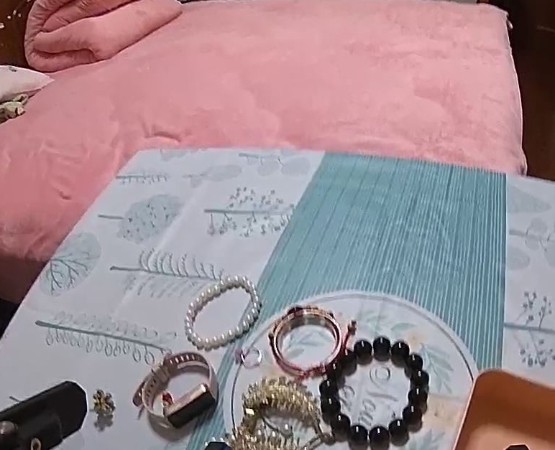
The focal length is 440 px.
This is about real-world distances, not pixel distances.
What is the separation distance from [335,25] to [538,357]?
146.3 cm

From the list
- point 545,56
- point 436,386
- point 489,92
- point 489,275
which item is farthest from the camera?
point 545,56

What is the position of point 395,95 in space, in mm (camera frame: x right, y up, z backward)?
(256, 315, -982)

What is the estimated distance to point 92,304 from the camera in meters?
0.451

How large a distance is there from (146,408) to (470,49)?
1330 mm

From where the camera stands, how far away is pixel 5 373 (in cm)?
40.3

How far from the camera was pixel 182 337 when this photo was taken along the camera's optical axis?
1.295ft

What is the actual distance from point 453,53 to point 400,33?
0.830ft

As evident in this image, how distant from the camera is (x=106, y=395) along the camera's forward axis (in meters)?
0.347

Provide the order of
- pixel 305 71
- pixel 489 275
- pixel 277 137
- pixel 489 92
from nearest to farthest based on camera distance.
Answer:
pixel 489 275
pixel 277 137
pixel 489 92
pixel 305 71

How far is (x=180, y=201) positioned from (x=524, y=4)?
3.174m

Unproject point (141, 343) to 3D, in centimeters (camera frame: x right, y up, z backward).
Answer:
(-13.3, -10.5, -39.7)

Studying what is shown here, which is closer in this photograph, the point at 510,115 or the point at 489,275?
the point at 489,275

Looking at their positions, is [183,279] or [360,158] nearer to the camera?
[183,279]

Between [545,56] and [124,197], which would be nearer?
[124,197]

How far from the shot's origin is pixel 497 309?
0.361m

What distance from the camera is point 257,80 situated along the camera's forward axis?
45.62 inches

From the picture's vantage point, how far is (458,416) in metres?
0.292

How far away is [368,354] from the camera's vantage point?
34.7 cm

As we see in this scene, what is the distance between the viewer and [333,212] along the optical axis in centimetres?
49.0

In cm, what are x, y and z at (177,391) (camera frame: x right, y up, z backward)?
(-9.0, -13.7, -35.2)

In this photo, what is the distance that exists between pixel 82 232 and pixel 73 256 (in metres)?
0.043
